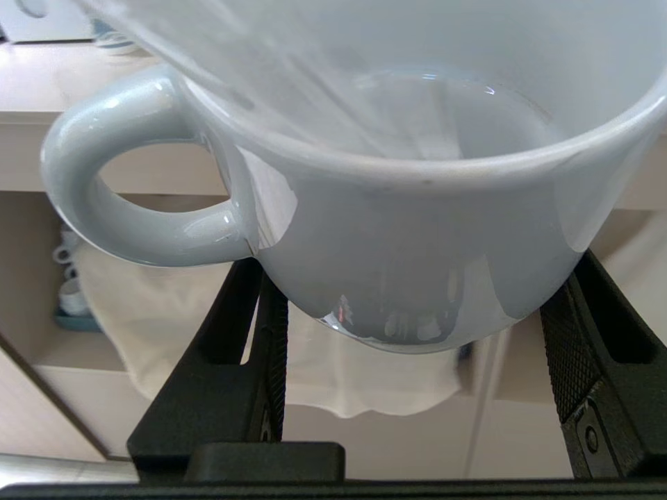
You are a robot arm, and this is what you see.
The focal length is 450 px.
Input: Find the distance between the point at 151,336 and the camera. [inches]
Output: 32.8
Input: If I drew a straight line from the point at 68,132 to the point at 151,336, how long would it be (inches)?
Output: 32.2
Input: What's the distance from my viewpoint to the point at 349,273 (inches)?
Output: 3.1
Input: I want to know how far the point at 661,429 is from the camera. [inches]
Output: 2.6
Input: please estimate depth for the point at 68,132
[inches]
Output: 3.3
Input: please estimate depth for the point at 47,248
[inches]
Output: 35.4
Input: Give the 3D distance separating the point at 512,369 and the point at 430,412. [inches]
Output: 6.2
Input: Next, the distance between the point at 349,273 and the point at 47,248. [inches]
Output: 38.7
